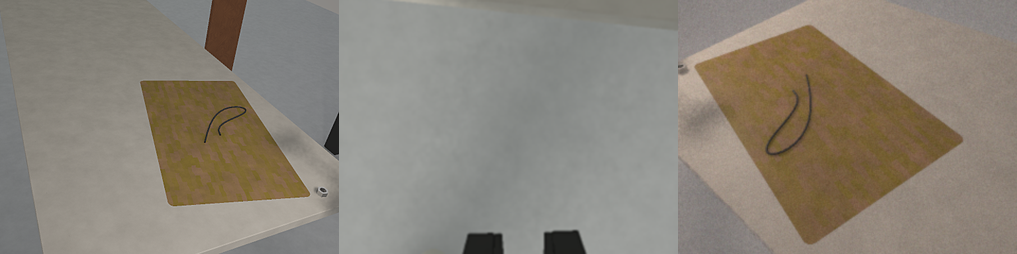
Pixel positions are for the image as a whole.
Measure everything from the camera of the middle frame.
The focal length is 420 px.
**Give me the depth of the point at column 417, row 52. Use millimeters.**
1201

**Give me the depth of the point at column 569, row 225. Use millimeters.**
1256

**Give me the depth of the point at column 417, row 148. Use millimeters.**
1211

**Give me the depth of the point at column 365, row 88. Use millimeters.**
1193

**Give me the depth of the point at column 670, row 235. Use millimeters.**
1283

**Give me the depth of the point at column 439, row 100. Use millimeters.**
1211

